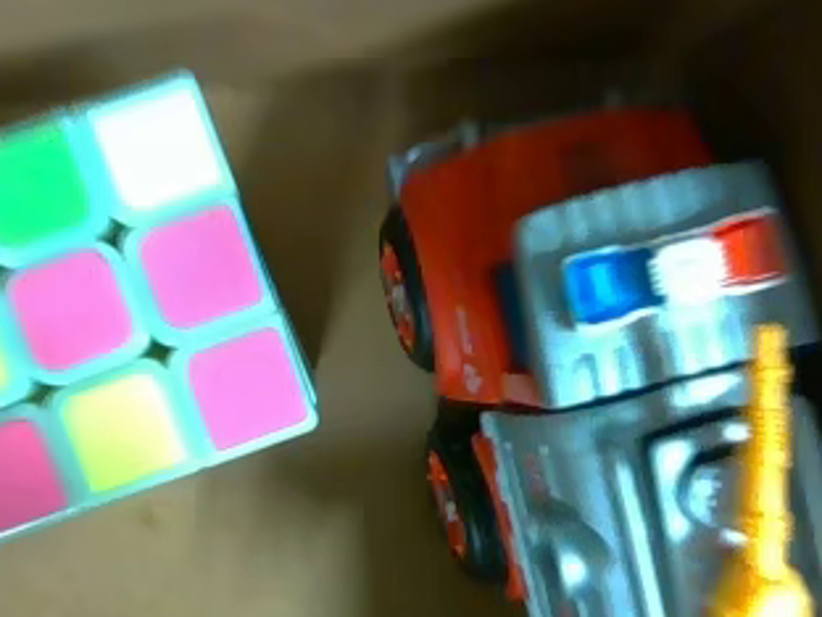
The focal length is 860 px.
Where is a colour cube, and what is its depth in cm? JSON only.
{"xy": [90, 354], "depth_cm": 13.3}
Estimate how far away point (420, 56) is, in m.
0.175
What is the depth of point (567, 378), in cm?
12.4
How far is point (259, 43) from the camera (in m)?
0.159
